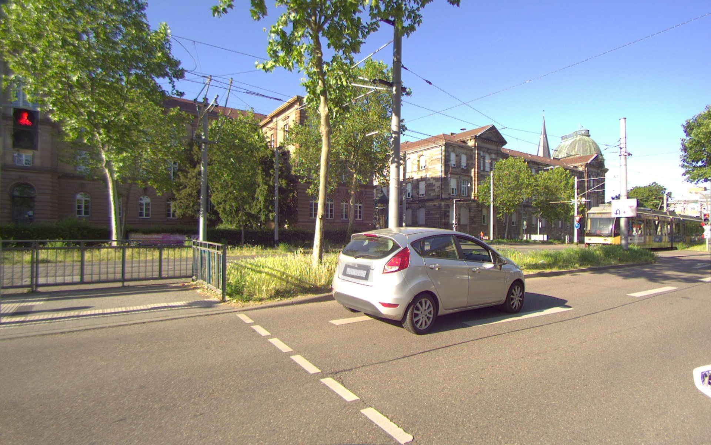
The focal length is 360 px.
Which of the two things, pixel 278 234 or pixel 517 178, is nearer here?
pixel 278 234

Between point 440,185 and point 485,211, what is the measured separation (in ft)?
35.5

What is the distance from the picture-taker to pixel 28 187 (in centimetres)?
4528

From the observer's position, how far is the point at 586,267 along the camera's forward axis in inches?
547

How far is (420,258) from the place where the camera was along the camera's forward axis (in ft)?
17.1

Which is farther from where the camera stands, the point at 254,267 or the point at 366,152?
the point at 366,152

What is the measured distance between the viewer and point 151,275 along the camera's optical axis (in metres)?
9.86

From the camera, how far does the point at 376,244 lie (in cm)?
474

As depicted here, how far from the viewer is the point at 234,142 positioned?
26129 millimetres

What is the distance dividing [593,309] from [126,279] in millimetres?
10094

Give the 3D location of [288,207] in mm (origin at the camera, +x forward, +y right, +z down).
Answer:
(43334, -8249, -2038)

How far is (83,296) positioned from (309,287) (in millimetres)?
4104

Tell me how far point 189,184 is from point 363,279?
4387cm

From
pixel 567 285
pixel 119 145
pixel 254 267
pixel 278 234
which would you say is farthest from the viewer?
pixel 278 234

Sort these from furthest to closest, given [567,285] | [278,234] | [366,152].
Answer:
[366,152], [278,234], [567,285]

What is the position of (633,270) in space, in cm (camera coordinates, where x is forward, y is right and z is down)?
(1346, 1016, 162)

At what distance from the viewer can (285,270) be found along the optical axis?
772cm

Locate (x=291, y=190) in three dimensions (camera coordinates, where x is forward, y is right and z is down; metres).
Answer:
(40.85, -7.43, -3.71)

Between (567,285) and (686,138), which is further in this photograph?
(686,138)

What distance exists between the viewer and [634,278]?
11.3 m

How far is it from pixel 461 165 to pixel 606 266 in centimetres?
4932

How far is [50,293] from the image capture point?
686cm

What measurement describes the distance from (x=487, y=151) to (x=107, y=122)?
60083 millimetres
